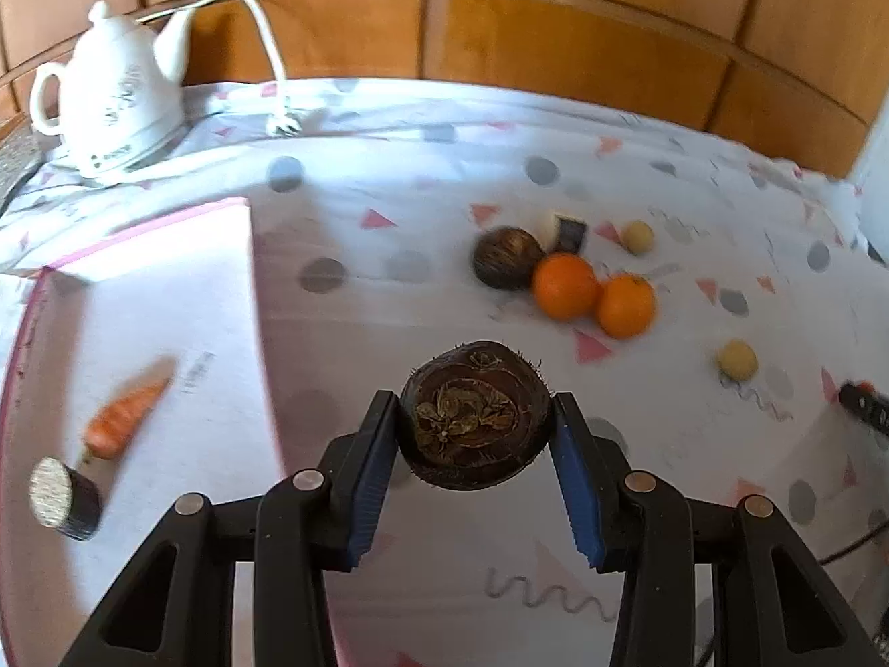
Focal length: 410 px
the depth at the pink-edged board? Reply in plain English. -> The z-distance from the camera to the pink-edged board is 0.206 m.
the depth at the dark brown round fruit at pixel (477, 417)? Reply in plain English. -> The z-distance from the camera to the dark brown round fruit at pixel (477, 417) is 0.100 m.
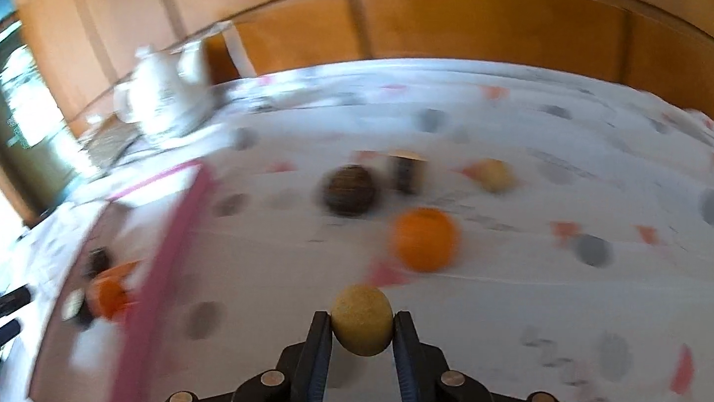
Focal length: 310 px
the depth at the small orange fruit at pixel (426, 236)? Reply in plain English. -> The z-distance from the camera to the small orange fruit at pixel (426, 236) is 0.171 m.
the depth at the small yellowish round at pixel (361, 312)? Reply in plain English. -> The z-distance from the camera to the small yellowish round at pixel (361, 312) is 0.106 m.
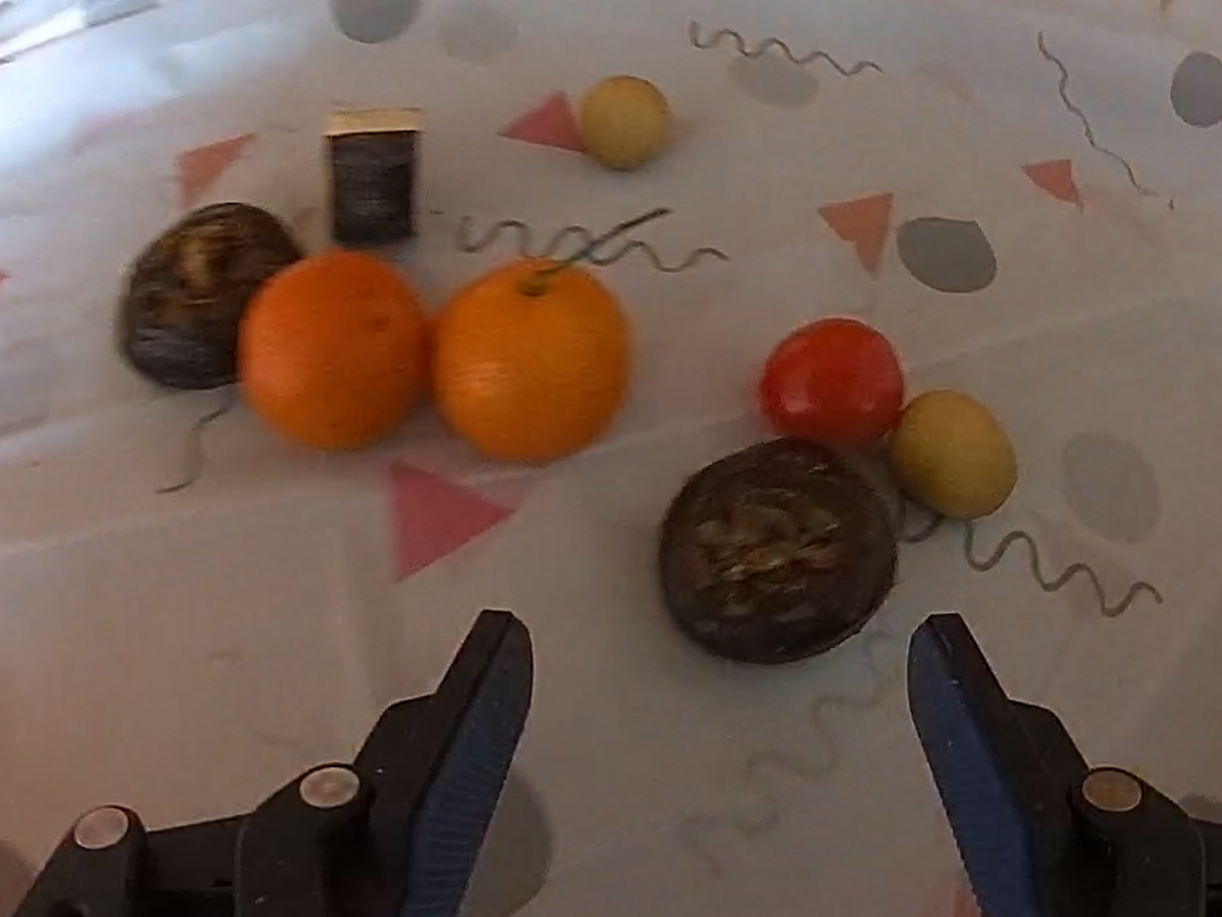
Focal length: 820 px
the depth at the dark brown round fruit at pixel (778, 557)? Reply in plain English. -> The z-distance from the camera to the dark brown round fruit at pixel (778, 557) is 0.138 m.
